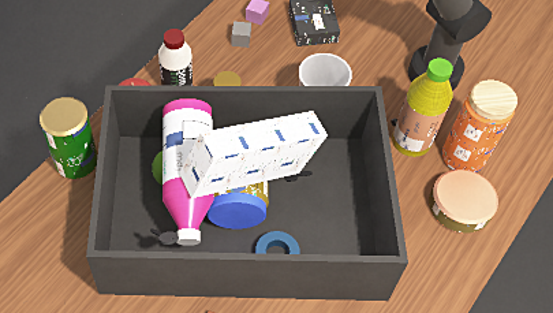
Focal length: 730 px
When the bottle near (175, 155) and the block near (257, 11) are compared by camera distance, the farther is the block.
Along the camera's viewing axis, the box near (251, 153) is 0.883 m out.
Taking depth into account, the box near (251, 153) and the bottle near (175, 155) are 0.119 m apart.
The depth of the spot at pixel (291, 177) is 1.080 m.
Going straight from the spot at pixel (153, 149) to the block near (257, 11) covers 0.304 m.
